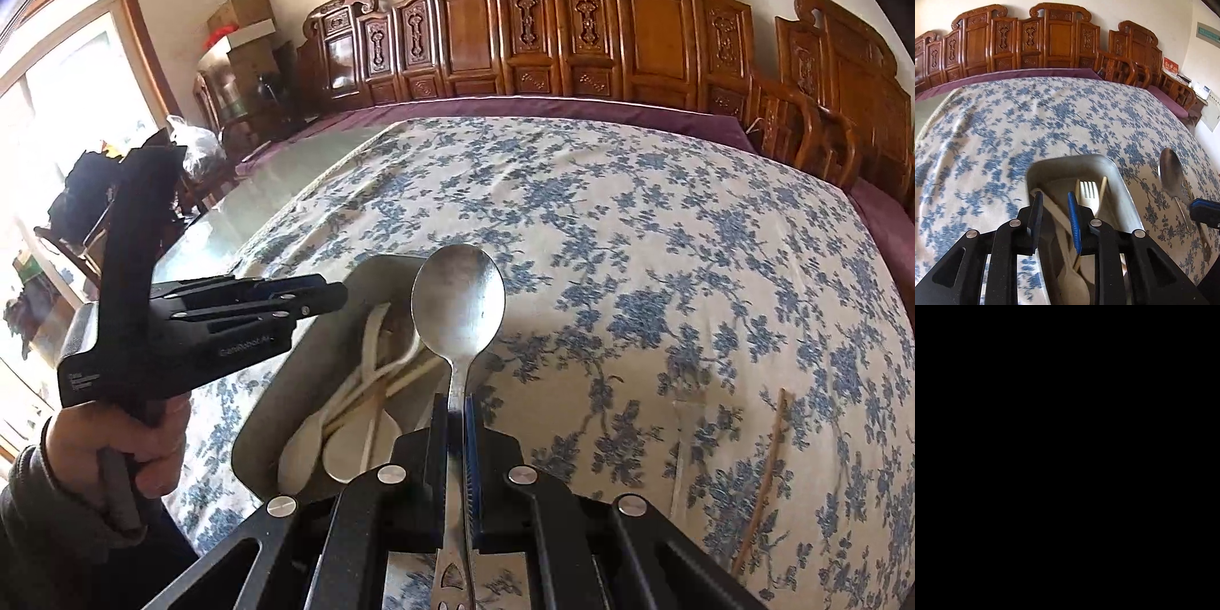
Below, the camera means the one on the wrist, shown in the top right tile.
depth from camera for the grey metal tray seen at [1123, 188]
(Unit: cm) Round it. 17 cm
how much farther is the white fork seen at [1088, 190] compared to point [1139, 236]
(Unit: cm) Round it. 12 cm
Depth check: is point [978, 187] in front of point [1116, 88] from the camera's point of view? yes
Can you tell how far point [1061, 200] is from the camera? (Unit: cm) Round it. 20 cm
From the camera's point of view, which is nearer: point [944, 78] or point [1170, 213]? point [1170, 213]
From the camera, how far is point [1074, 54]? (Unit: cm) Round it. 103 cm
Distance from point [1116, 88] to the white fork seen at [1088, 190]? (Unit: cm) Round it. 55 cm
